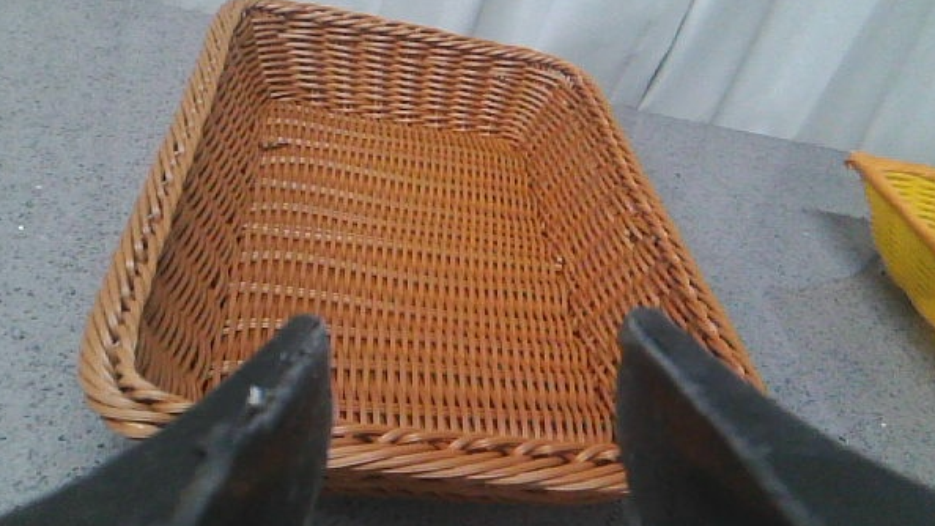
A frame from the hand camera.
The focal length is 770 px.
What's the depth to the brown basket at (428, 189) in m? Answer: 0.452
How far do I shift left or right to line up with the brown basket in m? Positive means right. Answer: -0.021
